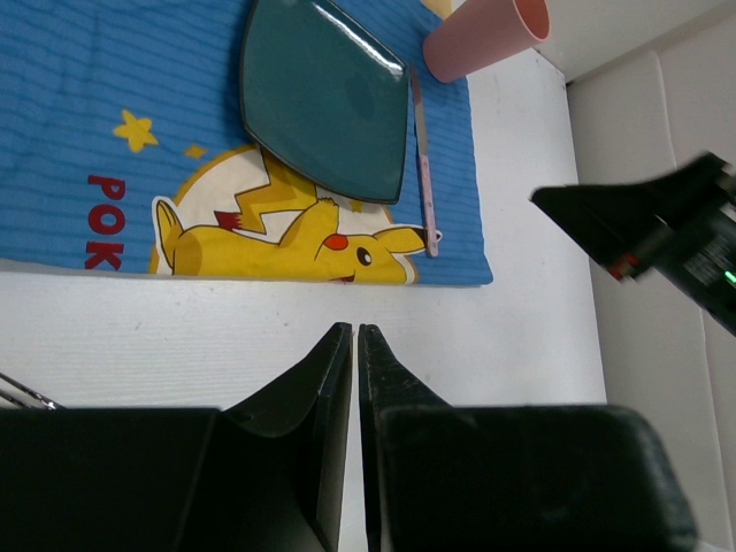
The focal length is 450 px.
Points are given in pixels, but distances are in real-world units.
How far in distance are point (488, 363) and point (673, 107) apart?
1.994 ft

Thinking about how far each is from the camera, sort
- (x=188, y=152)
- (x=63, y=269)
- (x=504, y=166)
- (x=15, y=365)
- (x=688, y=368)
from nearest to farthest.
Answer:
(x=15, y=365), (x=63, y=269), (x=188, y=152), (x=504, y=166), (x=688, y=368)

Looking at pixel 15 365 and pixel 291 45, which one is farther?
pixel 291 45

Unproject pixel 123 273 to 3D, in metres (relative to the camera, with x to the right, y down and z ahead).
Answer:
(-0.156, -0.006, 0.282)

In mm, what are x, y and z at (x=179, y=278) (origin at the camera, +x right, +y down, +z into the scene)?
(-131, -3, 308)

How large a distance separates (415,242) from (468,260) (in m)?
0.088

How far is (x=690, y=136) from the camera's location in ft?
2.487

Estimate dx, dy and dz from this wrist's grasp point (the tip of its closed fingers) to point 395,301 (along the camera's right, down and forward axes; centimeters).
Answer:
(3.0, 0.3, 30.1)

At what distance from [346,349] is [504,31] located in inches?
18.23

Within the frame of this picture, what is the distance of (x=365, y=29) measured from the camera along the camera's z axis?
1.484 ft

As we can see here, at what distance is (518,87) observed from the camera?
71.8cm

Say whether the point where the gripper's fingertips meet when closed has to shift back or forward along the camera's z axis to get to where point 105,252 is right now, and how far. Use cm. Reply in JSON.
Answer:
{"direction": "forward", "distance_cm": 12.0}

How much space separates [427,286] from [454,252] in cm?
6.3

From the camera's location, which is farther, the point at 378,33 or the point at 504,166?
the point at 504,166

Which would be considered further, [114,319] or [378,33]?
[378,33]

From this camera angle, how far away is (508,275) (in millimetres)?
611

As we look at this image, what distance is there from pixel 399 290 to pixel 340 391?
1.132 ft

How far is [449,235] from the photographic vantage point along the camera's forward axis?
522 millimetres

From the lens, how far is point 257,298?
346mm

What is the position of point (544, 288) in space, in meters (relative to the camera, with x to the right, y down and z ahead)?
(0.262, 0.008, 0.678)

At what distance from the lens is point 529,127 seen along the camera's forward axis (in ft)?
2.374

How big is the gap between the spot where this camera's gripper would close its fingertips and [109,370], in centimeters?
19.7

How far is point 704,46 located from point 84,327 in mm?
976

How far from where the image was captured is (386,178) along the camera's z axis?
0.438 meters

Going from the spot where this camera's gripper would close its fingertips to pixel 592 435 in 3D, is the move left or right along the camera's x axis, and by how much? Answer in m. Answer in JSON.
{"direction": "right", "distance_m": 0.022}

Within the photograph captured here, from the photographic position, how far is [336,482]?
0.346 ft

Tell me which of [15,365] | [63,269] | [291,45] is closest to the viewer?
[15,365]
